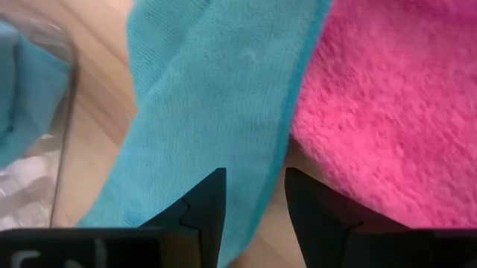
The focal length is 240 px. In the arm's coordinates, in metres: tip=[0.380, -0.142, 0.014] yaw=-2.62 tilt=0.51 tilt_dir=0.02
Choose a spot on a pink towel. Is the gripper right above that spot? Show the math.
Pink towel: at (384, 123)
Going straight down, the gripper lands at: (265, 171)
Gap right in the image ≈ 0.048 m
Gap up in the image ≈ 0.025 m
Image right, in the arm's axes = (cos(yaw), sin(yaw)) = (cos(-2.62), sin(-2.62)) = (-0.867, -0.498)
Image up, in the arm's axes = (-sin(yaw), cos(yaw)) = (0.498, -0.867)
Move = gap right * image right + gap up * image up = 0.048 * (-0.867, -0.498) + 0.025 * (0.498, -0.867) = (-0.029, -0.046) m
Goal = tip + move = (0.380, -0.142) + (-0.029, -0.046) = (0.351, -0.188) m
Length of the move = sqrt((-0.029)^2 + (-0.046)^2) = 0.054 m
Lined up (within 0.02 m)? 0.054 >= 0.02, so no
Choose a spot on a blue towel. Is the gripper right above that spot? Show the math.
Blue towel: at (220, 50)
Going straight down, the gripper lands at: (265, 171)
Gap right in the image ≈ -0.020 m
Gap up in the image ≈ 0.057 m
Image right, in the arm's axes = (cos(yaw), sin(yaw)) = (cos(-2.62), sin(-2.62)) = (-0.867, -0.498)
Image up, in the arm's axes = (-sin(yaw), cos(yaw)) = (0.498, -0.867)
Move = gap right * image right + gap up * image up = -0.020 * (-0.867, -0.498) + 0.057 * (0.498, -0.867) = (0.046, -0.039) m
Goal = tip + move = (0.380, -0.142) + (0.046, -0.039) = (0.426, -0.181) m
Length of the move = sqrt(0.046^2 + (-0.039)^2) = 0.060 m
Lined up (within 0.02 m)? 0.060 >= 0.02, so no
